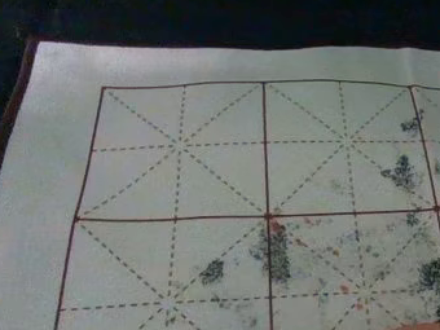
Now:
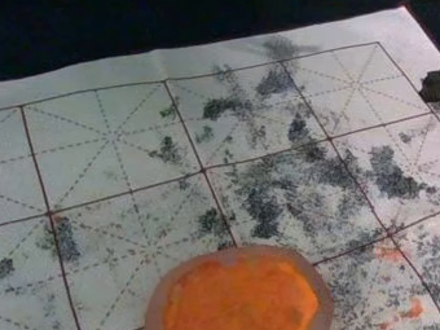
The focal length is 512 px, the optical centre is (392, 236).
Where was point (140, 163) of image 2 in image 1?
[370, 181]
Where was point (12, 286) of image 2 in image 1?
[218, 296]
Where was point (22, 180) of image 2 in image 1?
[249, 169]
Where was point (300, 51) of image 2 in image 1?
out of view
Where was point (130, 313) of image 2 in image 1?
out of view
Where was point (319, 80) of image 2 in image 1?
out of view
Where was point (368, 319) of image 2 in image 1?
out of view
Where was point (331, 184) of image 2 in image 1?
out of view
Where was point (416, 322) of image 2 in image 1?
out of view
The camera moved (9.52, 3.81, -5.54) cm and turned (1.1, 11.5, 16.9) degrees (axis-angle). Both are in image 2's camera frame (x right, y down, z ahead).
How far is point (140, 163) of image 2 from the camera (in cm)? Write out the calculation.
In image 1: (370, 181)
Lens distortion: small
Corrected for the turn = (370, 181) rotated by (-1.1, -11.5, -16.9) degrees = (252, 214)
Parallax in x = 252 - 140 = 112 px
Pixels from centre = 252 - 392 = -140 px
Depth = (focal length * move right - pixels from centre * move ahead) / parallax = (512 * 9.52 - (-140) * (-5.54)) / 112 = (4874.24 - 775.6) / 112 = 4098.64 / 112 = 36.6 cm
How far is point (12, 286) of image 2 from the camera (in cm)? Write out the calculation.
In image 1: (218, 296)
Lens distortion: too large to triangulate
Depth ~ 29.2 cm
